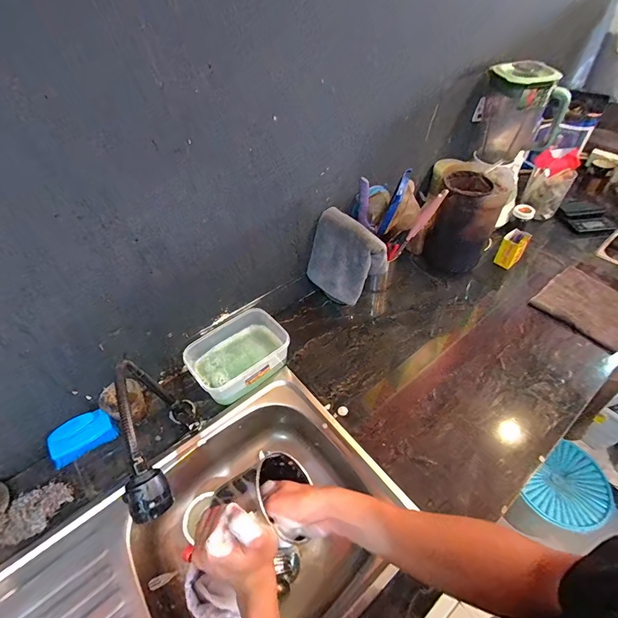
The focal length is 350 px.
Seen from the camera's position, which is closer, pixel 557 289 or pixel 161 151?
pixel 161 151

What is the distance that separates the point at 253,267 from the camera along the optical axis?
2.498 ft

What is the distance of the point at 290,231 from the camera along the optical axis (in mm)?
766

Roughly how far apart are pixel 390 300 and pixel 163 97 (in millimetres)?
706

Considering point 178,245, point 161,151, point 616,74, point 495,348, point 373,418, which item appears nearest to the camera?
point 161,151

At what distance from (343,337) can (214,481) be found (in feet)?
1.381

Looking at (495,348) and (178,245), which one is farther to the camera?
(495,348)

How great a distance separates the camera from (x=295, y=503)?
420 millimetres

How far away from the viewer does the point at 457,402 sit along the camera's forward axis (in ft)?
2.329

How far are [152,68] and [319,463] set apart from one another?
721mm

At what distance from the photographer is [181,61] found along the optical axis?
45.0 centimetres

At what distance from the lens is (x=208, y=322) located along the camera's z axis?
29.84 inches

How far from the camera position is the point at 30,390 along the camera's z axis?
59.4 centimetres

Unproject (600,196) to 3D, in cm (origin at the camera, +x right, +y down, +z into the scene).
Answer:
(98.0, -37.8, 118.1)

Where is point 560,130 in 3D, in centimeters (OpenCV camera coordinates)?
(82.8, -58.8, 115.9)

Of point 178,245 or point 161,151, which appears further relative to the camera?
point 178,245

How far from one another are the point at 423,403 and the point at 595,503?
0.918 meters

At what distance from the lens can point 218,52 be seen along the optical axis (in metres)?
0.475

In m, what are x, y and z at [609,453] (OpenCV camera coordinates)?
(1.075, 0.517, 1.259)

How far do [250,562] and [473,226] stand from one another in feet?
2.606

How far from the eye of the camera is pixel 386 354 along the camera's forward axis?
78.6 centimetres

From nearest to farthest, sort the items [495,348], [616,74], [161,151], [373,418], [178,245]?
[161,151]
[178,245]
[373,418]
[495,348]
[616,74]

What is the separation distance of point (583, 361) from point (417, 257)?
467 mm
